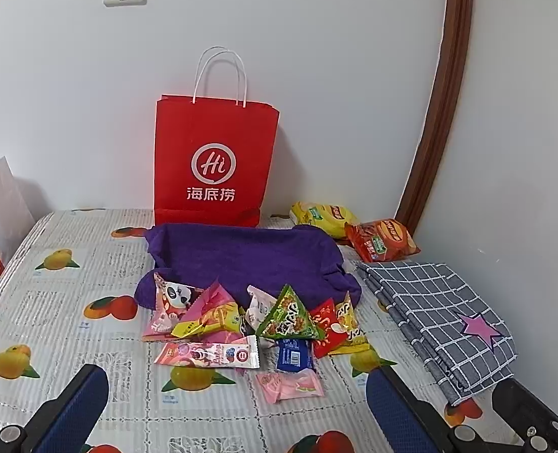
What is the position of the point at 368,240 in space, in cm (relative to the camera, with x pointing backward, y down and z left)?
(-66.8, 2.7, -19.7)

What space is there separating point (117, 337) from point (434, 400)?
449 mm

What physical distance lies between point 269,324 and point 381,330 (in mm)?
210

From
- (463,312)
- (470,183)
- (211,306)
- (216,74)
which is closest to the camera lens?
(211,306)

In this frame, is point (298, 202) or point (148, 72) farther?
point (298, 202)

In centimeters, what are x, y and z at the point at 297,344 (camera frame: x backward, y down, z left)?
(-38.5, 15.2, -2.7)

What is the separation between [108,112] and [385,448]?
75.8 centimetres

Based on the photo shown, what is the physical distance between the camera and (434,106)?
2.454 feet

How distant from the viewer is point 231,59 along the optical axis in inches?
23.15

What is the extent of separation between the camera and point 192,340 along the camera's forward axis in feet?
1.136

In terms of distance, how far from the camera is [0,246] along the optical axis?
1.528 ft

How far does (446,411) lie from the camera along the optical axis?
13.24 inches

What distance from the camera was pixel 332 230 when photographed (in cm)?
72.2

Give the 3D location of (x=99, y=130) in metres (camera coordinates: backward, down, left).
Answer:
(-0.576, -0.228, 0.379)

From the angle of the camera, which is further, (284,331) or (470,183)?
(470,183)

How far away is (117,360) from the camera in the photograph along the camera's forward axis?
12.31 inches

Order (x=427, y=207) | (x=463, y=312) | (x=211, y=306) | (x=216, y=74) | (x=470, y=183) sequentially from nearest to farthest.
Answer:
(x=211, y=306)
(x=463, y=312)
(x=216, y=74)
(x=470, y=183)
(x=427, y=207)

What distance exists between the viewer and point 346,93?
2.282 ft

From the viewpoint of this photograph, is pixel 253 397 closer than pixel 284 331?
Yes

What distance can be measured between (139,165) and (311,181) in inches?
16.53

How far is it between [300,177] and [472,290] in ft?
1.628

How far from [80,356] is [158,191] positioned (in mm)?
359

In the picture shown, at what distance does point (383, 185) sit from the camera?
0.859 metres
